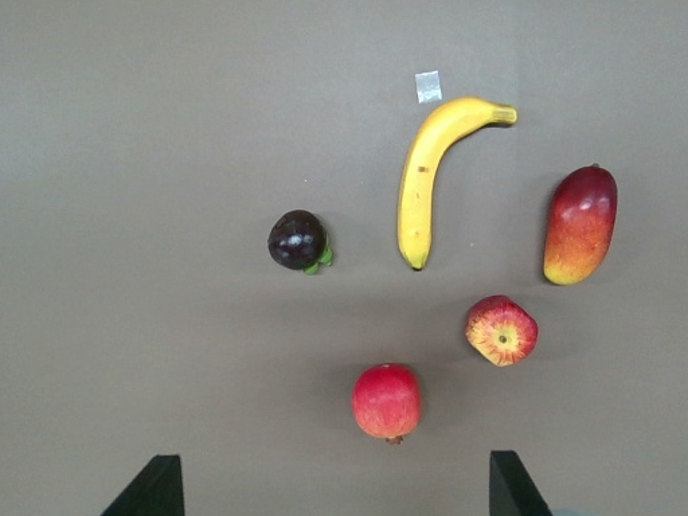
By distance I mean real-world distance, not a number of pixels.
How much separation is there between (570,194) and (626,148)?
0.308 ft

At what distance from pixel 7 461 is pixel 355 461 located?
450mm

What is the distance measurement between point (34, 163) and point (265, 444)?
421 millimetres

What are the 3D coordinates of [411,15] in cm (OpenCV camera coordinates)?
(7.0, -24.8, 53.1)

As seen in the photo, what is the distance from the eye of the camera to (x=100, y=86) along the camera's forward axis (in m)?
0.59

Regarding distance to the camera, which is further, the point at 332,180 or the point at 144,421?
the point at 144,421

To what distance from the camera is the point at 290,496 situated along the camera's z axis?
63.5cm

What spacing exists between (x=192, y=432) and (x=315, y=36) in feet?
1.56

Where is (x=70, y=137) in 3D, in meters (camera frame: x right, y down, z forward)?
(-0.306, -0.135, 0.601)

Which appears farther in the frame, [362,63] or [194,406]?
[194,406]

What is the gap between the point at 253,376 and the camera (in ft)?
2.02

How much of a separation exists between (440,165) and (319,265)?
17.0cm

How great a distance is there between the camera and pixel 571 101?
1.713 ft

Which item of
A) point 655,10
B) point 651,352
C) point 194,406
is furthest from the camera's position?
point 194,406

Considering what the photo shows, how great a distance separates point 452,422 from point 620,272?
0.25m

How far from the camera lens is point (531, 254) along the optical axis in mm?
551

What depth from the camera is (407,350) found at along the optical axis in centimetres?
58.6

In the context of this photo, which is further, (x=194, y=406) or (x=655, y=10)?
(x=194, y=406)

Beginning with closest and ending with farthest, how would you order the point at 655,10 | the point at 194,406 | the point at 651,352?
the point at 655,10 < the point at 651,352 < the point at 194,406

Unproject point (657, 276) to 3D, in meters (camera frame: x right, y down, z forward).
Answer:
(0.335, 0.019, 0.535)

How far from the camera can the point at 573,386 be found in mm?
566

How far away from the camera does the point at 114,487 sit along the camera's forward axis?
2.185 ft

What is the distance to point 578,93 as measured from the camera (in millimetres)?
520
